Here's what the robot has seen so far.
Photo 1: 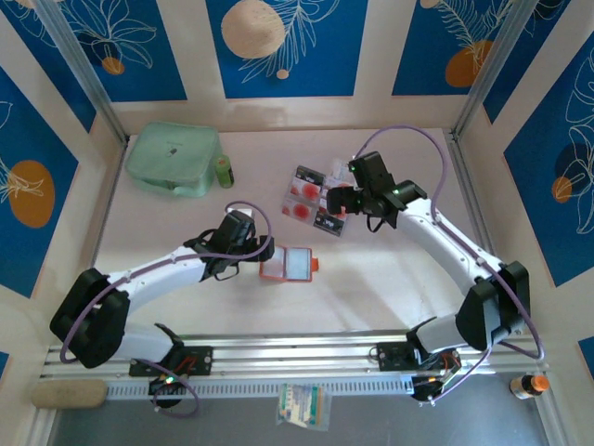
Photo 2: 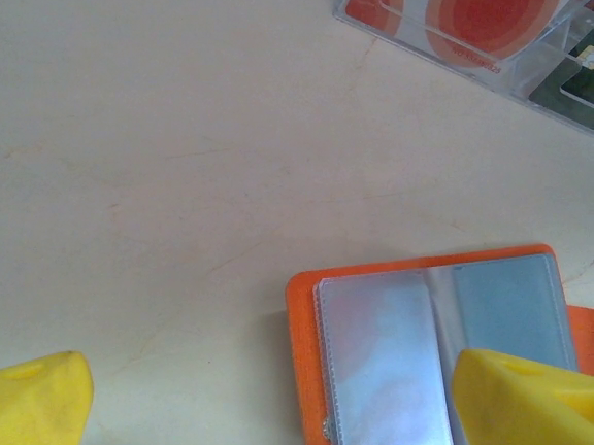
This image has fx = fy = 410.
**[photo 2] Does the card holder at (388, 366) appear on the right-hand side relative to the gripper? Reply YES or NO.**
YES.

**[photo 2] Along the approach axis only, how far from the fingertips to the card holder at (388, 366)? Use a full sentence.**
Ignoring sideways offset, the card holder at (388, 366) is ahead of the fingertips along the approach axis by 4.5 cm.

